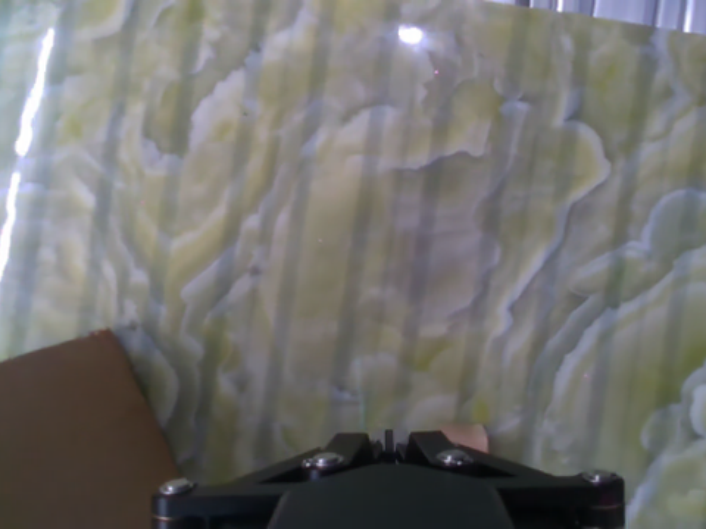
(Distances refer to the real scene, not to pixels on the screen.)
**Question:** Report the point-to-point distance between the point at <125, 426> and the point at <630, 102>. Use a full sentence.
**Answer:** From the point at <125, 426> to the point at <630, 102> it is 0.352 m.

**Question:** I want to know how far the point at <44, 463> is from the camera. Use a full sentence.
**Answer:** The point at <44, 463> is at a depth of 0.305 m.

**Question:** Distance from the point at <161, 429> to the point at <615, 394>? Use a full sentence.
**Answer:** The Euclidean distance from the point at <615, 394> to the point at <161, 429> measures 0.280 m.

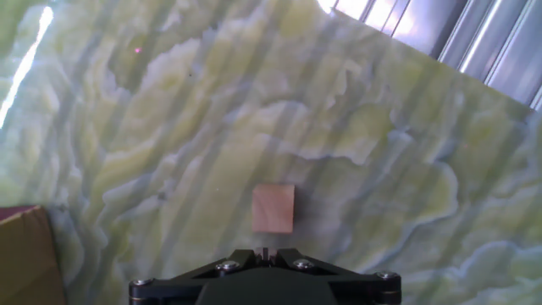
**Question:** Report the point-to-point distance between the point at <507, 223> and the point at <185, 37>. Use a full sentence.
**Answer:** From the point at <507, 223> to the point at <185, 37> it is 0.283 m.

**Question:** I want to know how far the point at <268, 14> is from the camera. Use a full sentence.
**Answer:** The point at <268, 14> is at a depth of 0.288 m.

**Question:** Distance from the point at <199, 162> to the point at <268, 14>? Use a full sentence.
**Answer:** The Euclidean distance from the point at <268, 14> to the point at <199, 162> measures 0.124 m.

